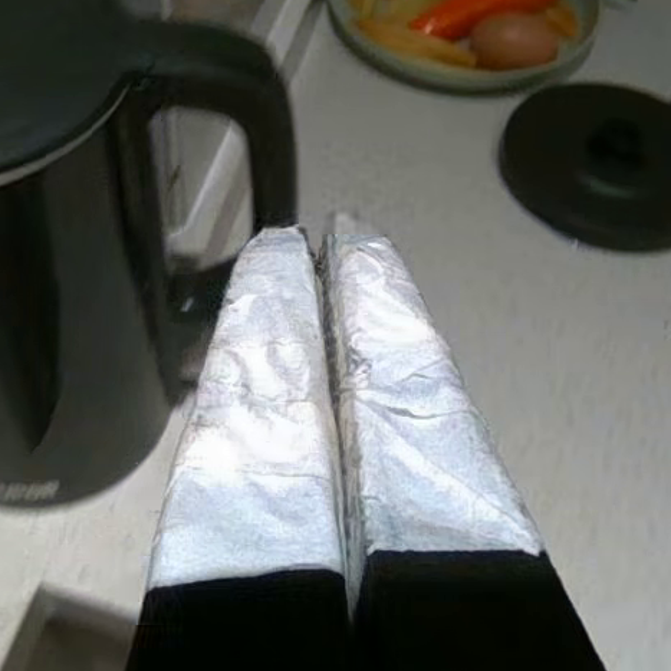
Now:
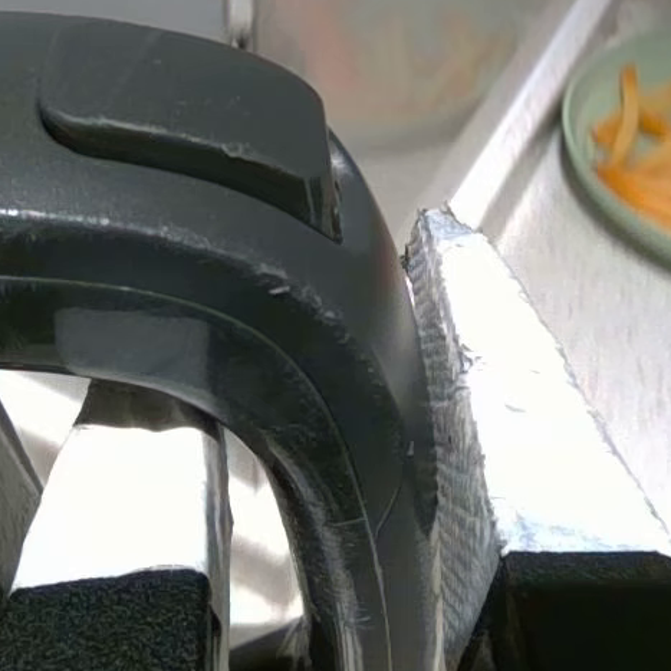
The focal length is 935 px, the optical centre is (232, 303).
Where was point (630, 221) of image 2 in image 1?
[377, 54]
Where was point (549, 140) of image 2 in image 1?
[320, 5]
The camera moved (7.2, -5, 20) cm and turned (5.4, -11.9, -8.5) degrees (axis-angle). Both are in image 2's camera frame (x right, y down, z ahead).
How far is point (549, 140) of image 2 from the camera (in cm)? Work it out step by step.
In image 1: (320, 5)
Lens distortion: small
Without the rotation = (320, 5) rotated by (-5.4, 11.9, 8.5) degrees = (556, 119)
Shift in y = 119 - 140 = -21 px
Pixels from centre = 119 - 303 = -184 px
Depth = (focal length * move down - pixels from centre * move ahead) / shift = (935 * (-5) - (-184) * 20) / (-21) = (-4675 - (-3680)) / (-21) = -995 / (-21) = 47.4 cm
